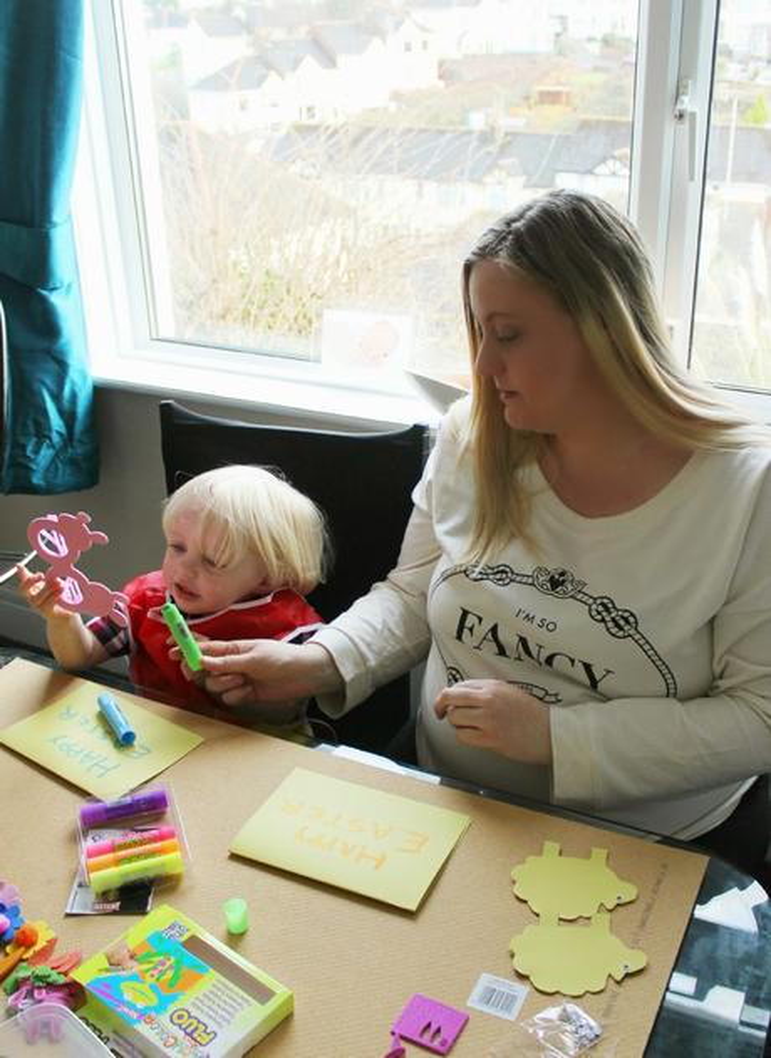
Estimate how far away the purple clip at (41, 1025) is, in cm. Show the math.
Opposite edges: (20, 1026), (63, 1026)
Real size across the view: about 3.4 cm
Size in pixels = 63 - 20 = 43 px
Focal length: about 1070 px
Depth = focal length * real size / size in pixels = 1070 * 3.4 / 43 = 84.6 cm
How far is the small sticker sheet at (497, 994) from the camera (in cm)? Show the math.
Opposite edges: (472, 988), (523, 1005)
Real size across the view: about 4.3 cm
Size in pixels = sqrt((523 - 472)^2 + (1005 - 988)^2) = 54 px
Depth = focal length * real size / size in pixels = 1070 * 4.3 / 54 = 85.2 cm
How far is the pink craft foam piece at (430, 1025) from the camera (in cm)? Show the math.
Opposite edges: (399, 1013), (459, 1037)
Real size across the view: about 5.1 cm
Size in pixels = sqrt((459 - 399)^2 + (1037 - 1013)^2) = 65 px
Depth = focal length * real size / size in pixels = 1070 * 5.1 / 65 = 84.0 cm
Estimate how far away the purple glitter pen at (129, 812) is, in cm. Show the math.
Opposite edges: (78, 819), (169, 801)
Real size across the view: about 9.4 cm
Size in pixels = sqrt((169 - 78)^2 + (819 - 801)^2) = 93 px
Depth = focal length * real size / size in pixels = 1070 * 9.4 / 93 = 108.2 cm
